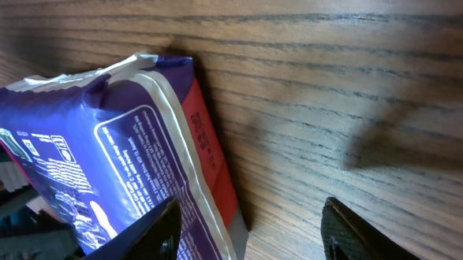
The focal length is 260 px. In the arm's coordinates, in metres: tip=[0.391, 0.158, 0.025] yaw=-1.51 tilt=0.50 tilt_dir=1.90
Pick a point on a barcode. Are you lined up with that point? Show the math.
Barcode: at (14, 152)
Where the gripper would land: (282, 160)
Error right in the image ≈ -0.140 m
Error up in the image ≈ -0.013 m (measured in the arm's xy plane; from this camera angle, the point appears above the landing spot)
Image right, in the arm's axes = (cos(yaw), sin(yaw)) = (cos(-1.51), sin(-1.51)) = (0.061, -0.998)
Image up, in the arm's axes = (-sin(yaw), cos(yaw)) = (0.998, 0.061)
Move = error right × image right + error up × image up = -0.140 × (0.061, -0.998) + (-0.013) × (0.998, 0.061) = (-0.022, 0.139) m
Goal = tip + move = (0.391, 0.158) + (-0.022, 0.139) = (0.369, 0.297) m
Distance to move = √((-0.022)² + 0.139²) = 0.141 m
Lined up (within 0.02 m)? 0.141 ≥ 0.02, so no
